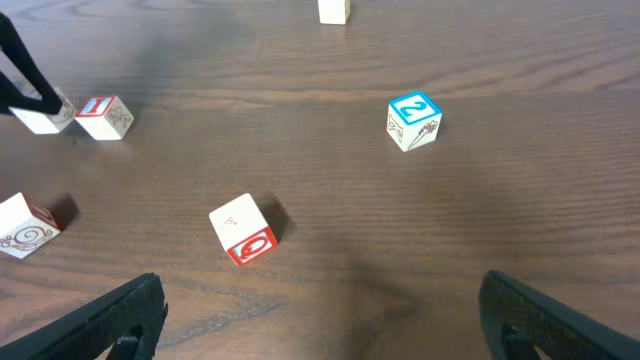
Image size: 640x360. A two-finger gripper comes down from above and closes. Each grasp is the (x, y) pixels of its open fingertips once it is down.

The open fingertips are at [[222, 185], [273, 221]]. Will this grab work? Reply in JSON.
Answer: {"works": false, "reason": "finger_hits_object"}

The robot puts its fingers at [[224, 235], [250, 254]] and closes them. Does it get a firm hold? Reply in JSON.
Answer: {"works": false, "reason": "too_narrow"}

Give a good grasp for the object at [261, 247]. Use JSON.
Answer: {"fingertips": [[212, 255], [279, 215]]}

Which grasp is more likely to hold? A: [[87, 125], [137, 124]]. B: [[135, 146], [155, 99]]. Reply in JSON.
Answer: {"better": "A", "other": "misses"}

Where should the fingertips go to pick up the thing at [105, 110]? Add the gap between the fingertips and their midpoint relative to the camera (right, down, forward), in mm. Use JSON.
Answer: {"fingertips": [[75, 125], [152, 117]], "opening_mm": 79, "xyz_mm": [-195, -55, 309]}

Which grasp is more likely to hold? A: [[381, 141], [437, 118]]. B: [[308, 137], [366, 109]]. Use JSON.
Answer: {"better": "A", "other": "misses"}

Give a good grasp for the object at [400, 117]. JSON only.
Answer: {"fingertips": [[385, 112], [435, 151]]}

